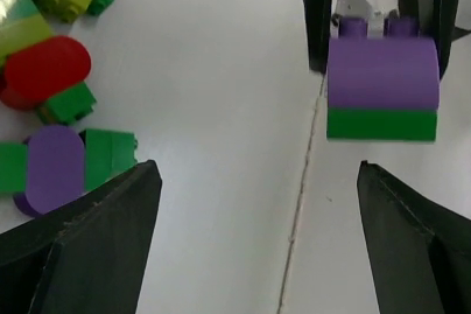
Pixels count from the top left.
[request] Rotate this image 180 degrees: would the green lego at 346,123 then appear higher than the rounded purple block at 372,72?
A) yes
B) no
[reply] A)
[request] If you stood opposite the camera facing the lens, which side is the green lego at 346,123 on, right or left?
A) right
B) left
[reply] B)
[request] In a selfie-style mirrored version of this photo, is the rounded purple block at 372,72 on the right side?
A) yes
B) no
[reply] B)
